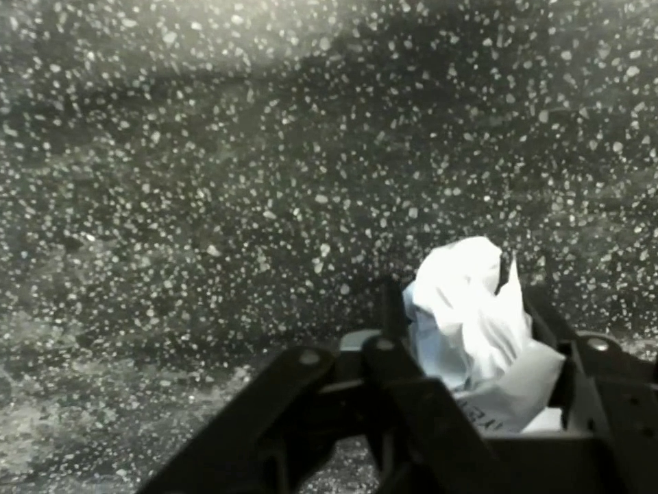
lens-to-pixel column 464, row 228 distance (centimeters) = 16.9
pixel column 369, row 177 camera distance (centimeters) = 16.6
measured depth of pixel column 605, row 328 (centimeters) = 17.8
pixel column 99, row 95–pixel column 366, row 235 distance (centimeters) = 9.6
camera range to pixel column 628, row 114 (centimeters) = 14.8
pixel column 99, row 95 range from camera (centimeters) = 16.5
